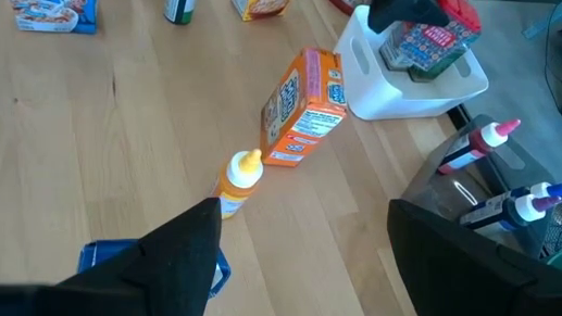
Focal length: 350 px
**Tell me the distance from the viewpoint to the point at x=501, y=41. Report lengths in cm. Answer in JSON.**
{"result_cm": 256.4}

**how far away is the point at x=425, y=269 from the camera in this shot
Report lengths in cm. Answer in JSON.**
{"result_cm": 8.6}

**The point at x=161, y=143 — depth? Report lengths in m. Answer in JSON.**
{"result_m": 0.366}

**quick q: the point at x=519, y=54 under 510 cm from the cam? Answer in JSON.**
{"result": true}

